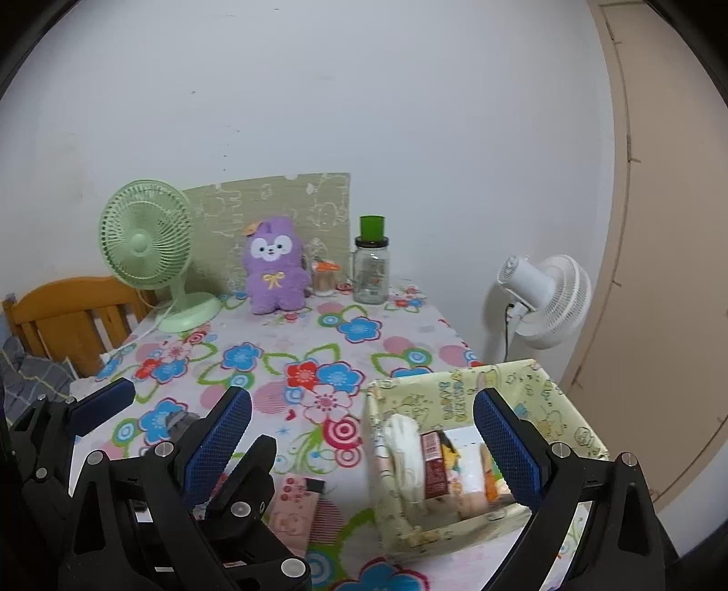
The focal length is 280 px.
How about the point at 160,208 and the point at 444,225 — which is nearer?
the point at 160,208

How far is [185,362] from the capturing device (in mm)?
422

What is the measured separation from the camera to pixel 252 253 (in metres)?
0.569

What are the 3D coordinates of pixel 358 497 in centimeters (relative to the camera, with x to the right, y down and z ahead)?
(-0.4, 18.6, 23.7)

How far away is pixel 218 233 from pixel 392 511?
26.71 inches

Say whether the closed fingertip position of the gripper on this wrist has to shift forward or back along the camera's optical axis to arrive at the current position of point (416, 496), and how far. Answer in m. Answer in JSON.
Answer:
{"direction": "forward", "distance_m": 0.035}

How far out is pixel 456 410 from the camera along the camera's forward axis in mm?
278

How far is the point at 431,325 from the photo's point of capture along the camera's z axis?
0.537 meters

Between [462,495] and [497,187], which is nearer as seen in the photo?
[462,495]

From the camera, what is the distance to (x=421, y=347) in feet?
1.545

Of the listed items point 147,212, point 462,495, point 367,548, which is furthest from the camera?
point 147,212

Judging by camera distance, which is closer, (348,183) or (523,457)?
(523,457)

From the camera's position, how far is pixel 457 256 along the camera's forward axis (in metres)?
0.761

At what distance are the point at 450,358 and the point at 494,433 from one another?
368 mm

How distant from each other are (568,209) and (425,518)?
1024mm

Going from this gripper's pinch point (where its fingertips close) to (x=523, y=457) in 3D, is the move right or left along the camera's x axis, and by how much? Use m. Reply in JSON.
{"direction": "right", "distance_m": 0.048}

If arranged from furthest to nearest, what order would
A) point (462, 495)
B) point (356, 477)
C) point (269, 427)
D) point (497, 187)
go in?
point (497, 187), point (269, 427), point (356, 477), point (462, 495)

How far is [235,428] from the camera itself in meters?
0.093

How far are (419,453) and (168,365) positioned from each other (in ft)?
1.452

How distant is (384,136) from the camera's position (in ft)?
1.901

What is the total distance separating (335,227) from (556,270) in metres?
0.624

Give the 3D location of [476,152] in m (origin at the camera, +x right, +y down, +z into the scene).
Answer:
(0.311, -0.430, 0.626)

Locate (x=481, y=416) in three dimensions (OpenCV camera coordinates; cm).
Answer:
(4.9, 4.3, 10.3)

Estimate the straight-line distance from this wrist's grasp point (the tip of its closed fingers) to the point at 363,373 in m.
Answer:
0.288

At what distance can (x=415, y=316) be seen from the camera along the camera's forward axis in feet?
1.869

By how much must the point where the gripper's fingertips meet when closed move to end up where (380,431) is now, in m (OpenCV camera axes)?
(0.013, 0.055, 0.072)

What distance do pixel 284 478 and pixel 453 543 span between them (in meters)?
0.187
